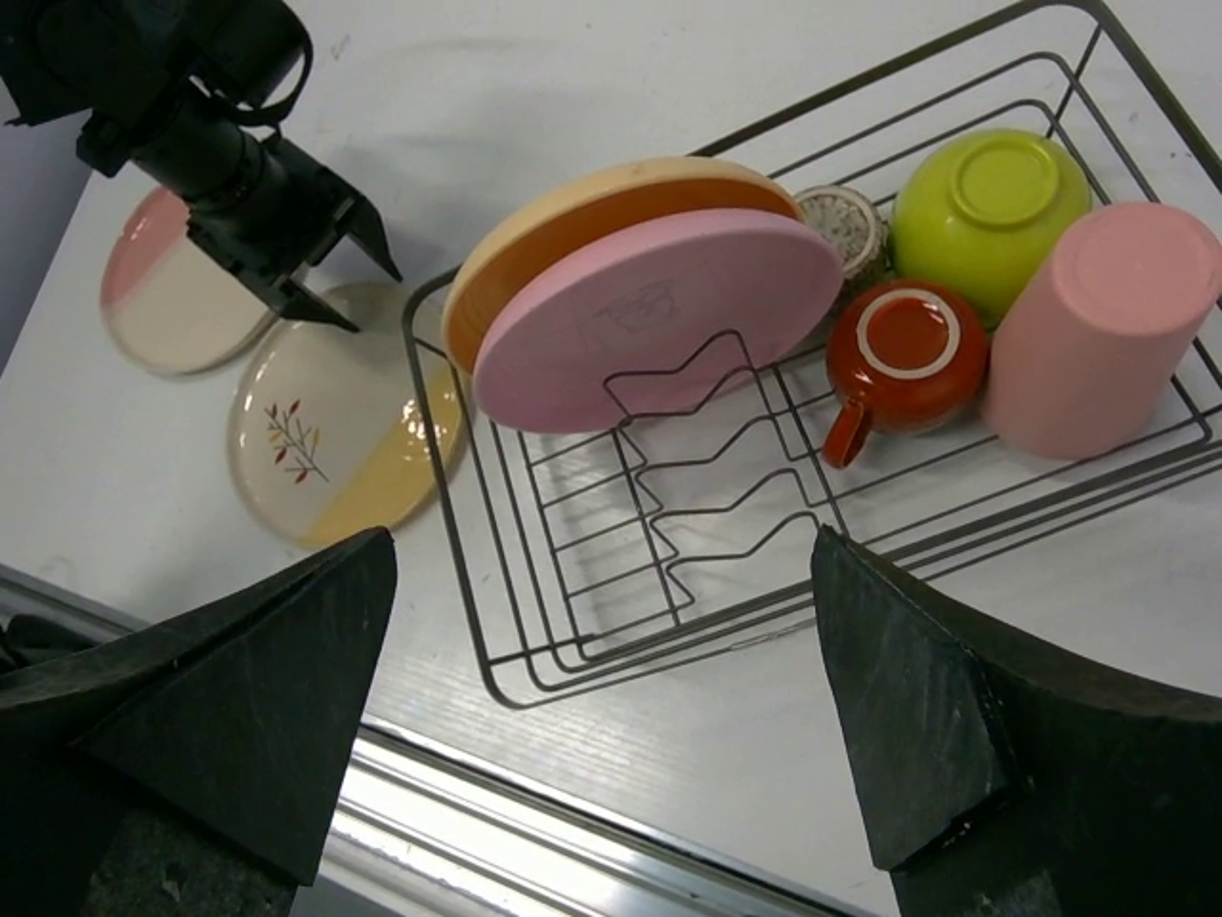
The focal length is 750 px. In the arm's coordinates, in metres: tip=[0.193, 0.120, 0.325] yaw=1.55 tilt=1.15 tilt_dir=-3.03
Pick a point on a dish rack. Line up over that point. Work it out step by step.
Dish rack: at (646, 543)
Going straight down, the gripper lands at: (779, 618)
Gap right in the image ≈ -0.082 m
Gap up in the image ≈ 0.047 m
Image right, in the arm's axes = (cos(yaw), sin(yaw)) = (cos(1.55), sin(1.55)) = (0.021, 1.000)
Image up, in the arm's axes = (-sin(yaw), cos(yaw)) = (-1.000, 0.021)
Move = gap right * image right + gap up * image up = -0.082 * (0.021, 1.000) + 0.047 * (-1.000, 0.021) = (-0.049, -0.081) m
New position = tip + move = (0.193, 0.120) + (-0.049, -0.081) = (0.144, 0.039) m
Length of the move = sqrt((-0.049)^2 + (-0.081)^2) = 0.095 m
Lined up before the move (within 0.02 m)? 0.095 >= 0.02, so no
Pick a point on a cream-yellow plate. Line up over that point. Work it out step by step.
Cream-yellow plate: at (617, 199)
Going straight down, the gripper lands at: (779, 618)
Gap right in the image ≈ -0.036 m
Gap up in the image ≈ 0.161 m
Image right, in the arm's axes = (cos(yaw), sin(yaw)) = (cos(1.55), sin(1.55)) = (0.021, 1.000)
Image up, in the arm's axes = (-sin(yaw), cos(yaw)) = (-1.000, 0.021)
Move = gap right * image right + gap up * image up = -0.036 * (0.021, 1.000) + 0.161 * (-1.000, 0.021) = (-0.162, -0.033) m
New position = tip + move = (0.193, 0.120) + (-0.162, -0.033) = (0.031, 0.087) m
Length of the move = sqrt((-0.162)^2 + (-0.033)^2) = 0.165 m
Lined up before the move (within 0.02 m)? 0.165 >= 0.02, so no
